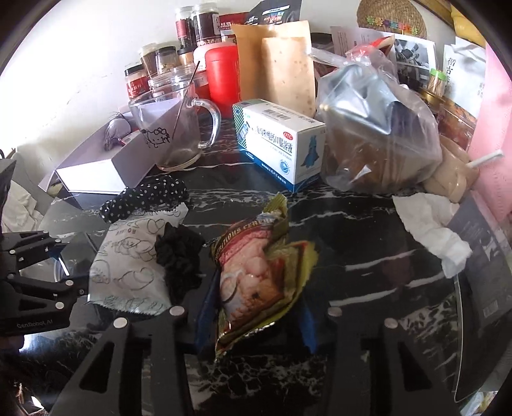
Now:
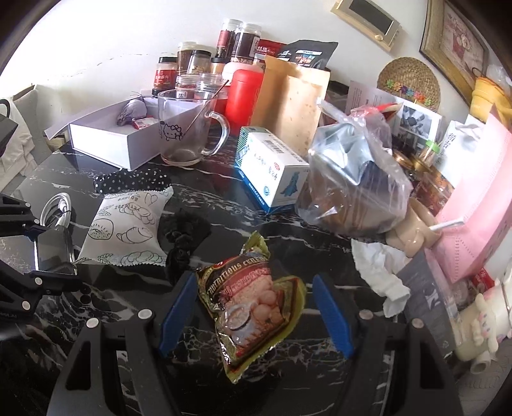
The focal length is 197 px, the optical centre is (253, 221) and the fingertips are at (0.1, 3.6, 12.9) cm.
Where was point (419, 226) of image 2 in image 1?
[456, 165]
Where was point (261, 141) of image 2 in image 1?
[261, 113]
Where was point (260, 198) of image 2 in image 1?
[280, 177]
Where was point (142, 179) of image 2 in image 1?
[151, 195]
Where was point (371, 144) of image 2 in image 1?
[387, 82]
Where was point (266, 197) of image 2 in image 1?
[286, 174]
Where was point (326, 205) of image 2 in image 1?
[357, 166]
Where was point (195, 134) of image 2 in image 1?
[184, 131]
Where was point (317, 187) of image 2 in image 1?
[341, 147]
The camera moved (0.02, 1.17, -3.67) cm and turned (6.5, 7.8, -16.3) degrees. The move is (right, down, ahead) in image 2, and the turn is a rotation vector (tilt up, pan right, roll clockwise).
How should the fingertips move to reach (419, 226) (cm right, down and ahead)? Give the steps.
Same point in image 1: (456, 165)
Lens distortion: significant, but it mostly cancels in the depth
With the camera's turn undone = (456, 165) rotated by (-6.5, -7.8, 16.3) degrees = (409, 241)
Shift in y = 241 - 226 = 15 px
Pixels from centre = 241 - 221 = 20 px
Depth = (focal length * move down - pixels from centre * move ahead) / shift = (197 * 1.17 - 20 * (-3.67)) / 15 = (230.49 - (-73.4)) / 15 = 303.89 / 15 = 20.3 cm
Right of the camera: about 23.0 cm
Down from the camera: about 0.6 cm
Offset = (right, down, depth) - fingertips = (23.0, 0.6, 20.3) - (0.1, 3.6, 12.9) = (22.9, -3.0, 7.4) cm
Between the fingers? no
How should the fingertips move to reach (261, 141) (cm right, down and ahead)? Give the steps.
Same point in image 1: (261, 113)
Lens distortion: too large to triangulate
Depth by eye: about 23.5 cm
Right of the camera: about 1.0 cm
Down from the camera: about -10.1 cm
Offset = (right, down, depth) - fingertips = (1.0, -10.1, 23.5) - (0.1, 3.6, 12.9) = (0.9, -13.7, 10.6) cm
Between the fingers? no
